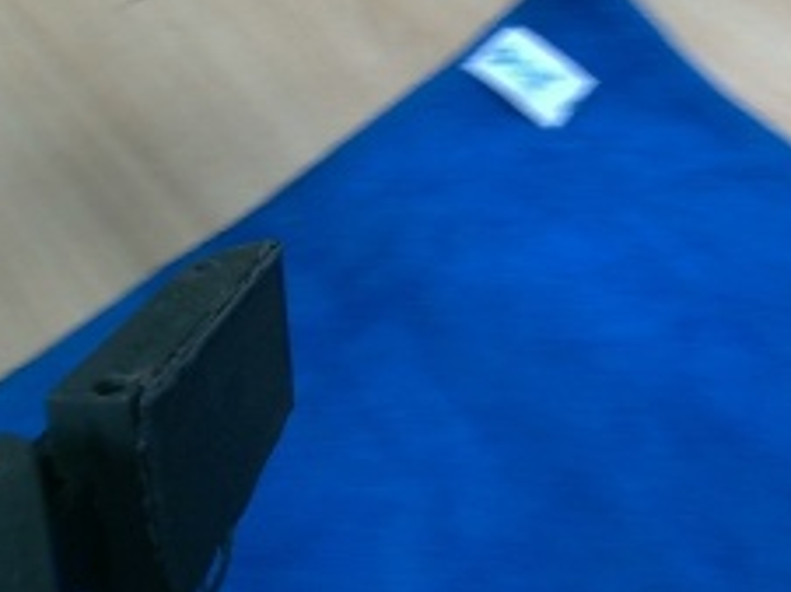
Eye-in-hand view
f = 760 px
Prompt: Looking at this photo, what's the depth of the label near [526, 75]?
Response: 24.8 centimetres

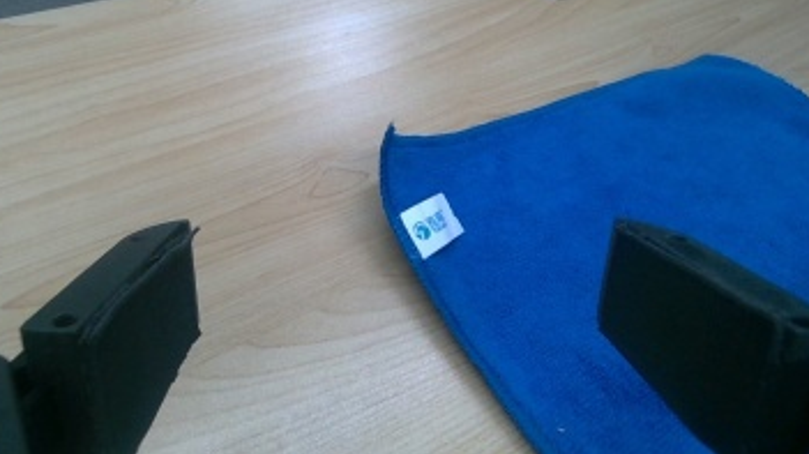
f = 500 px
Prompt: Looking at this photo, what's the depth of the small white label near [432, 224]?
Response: 20.9 centimetres

